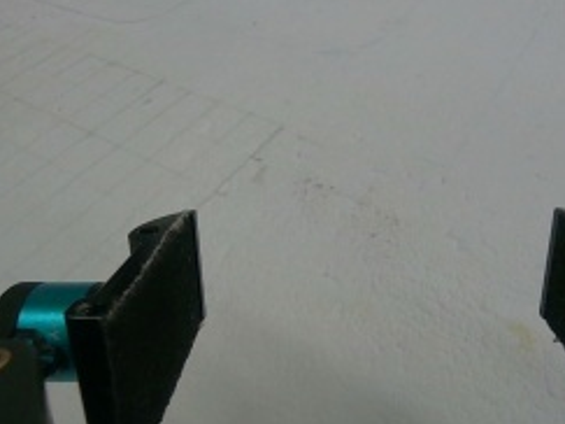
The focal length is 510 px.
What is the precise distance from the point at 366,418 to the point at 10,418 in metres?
0.106

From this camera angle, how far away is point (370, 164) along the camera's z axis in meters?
0.211

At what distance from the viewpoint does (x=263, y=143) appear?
0.227 meters

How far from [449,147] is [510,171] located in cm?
2.7

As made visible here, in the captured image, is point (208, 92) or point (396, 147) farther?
point (208, 92)

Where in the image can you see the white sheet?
[375, 108]

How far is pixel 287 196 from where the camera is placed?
0.203 metres

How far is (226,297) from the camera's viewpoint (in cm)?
17.4

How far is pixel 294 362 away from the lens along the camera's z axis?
0.506ft

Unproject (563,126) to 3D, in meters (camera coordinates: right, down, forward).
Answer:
(0.124, -0.037, 0.214)

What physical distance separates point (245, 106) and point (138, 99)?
0.056 metres

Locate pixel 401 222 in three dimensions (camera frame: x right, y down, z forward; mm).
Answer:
(45, 4, 187)

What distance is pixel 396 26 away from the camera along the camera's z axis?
285 mm

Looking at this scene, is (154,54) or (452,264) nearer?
(452,264)

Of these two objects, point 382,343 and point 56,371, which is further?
point 382,343

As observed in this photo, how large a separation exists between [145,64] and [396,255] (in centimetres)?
18.5

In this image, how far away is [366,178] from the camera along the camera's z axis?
0.673 ft

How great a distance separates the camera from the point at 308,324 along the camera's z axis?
0.162 meters
